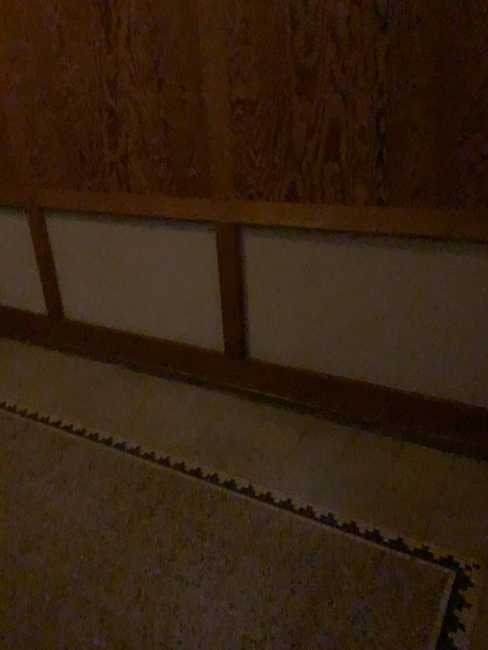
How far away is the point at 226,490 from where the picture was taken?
206cm

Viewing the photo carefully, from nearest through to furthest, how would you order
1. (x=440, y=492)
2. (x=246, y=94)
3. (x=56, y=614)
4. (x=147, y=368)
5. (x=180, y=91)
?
(x=56, y=614) < (x=440, y=492) < (x=246, y=94) < (x=180, y=91) < (x=147, y=368)

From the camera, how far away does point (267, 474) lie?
6.98ft

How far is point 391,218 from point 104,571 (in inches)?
62.1

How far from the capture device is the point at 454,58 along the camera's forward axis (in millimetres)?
1715

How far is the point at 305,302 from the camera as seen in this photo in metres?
2.38

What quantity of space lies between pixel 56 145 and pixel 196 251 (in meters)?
0.95

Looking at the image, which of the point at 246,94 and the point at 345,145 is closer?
the point at 345,145

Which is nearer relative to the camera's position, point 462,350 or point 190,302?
point 462,350

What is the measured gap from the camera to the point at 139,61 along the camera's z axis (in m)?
2.33

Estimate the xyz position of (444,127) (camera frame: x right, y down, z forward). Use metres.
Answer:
(0.67, -0.64, 1.80)

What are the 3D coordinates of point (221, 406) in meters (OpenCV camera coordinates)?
(-0.11, 0.43, 2.62)

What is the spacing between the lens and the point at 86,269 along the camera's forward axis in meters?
3.05

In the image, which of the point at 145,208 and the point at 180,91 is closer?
the point at 180,91

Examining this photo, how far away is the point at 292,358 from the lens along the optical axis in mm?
2518

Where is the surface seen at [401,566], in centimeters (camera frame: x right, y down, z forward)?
(50, 78, 170)

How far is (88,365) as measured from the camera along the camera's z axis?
3072mm

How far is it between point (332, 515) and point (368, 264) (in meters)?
0.97

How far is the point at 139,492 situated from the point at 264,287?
1.02 m

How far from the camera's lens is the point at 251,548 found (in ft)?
5.90

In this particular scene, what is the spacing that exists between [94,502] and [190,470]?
0.39 m

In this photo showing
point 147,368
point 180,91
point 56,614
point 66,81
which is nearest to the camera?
point 56,614

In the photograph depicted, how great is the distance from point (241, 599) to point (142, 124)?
1954 mm
